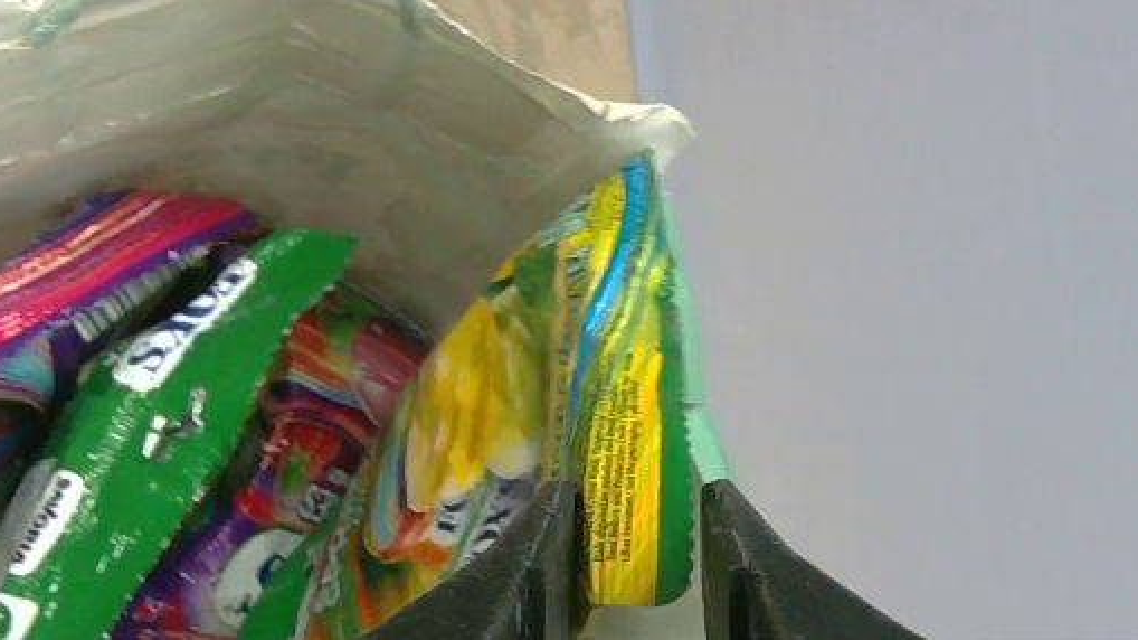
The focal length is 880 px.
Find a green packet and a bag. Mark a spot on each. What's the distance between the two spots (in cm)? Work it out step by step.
Green packet: at (141, 446), depth ≈ 18.6 cm
Bag: at (260, 79), depth ≈ 18.4 cm
Offset across the image ≈ 8.2 cm
Depth offset = 18.6 − 18.4 = 0.2 cm
Total distance = √(offset across the image² + depth offset²) = √(8.2² + 0.2²) = 8.2 cm
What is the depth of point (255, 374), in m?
0.205
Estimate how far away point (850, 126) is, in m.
0.472
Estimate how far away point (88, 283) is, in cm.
19.3
